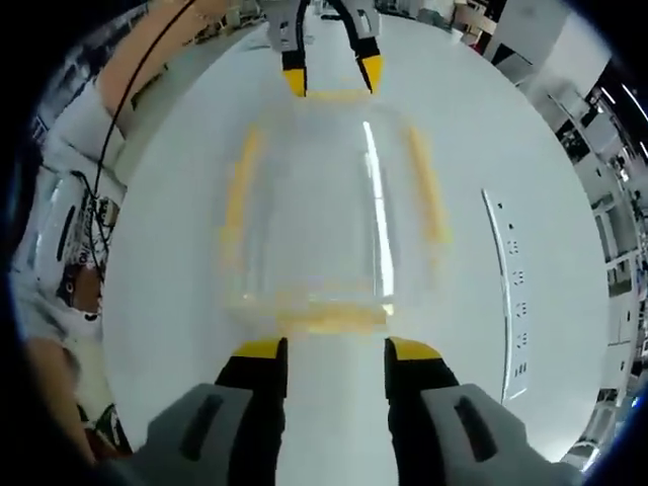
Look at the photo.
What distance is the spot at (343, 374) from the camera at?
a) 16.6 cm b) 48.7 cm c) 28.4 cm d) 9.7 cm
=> a)
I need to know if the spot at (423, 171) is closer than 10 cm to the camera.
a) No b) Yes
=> a)
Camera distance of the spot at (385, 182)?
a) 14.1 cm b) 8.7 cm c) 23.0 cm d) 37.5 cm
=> c)
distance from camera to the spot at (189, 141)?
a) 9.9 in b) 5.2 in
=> a)
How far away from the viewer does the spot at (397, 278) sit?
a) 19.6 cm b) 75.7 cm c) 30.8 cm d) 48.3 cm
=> a)
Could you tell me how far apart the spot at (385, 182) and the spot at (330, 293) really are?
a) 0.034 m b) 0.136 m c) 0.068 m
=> b)
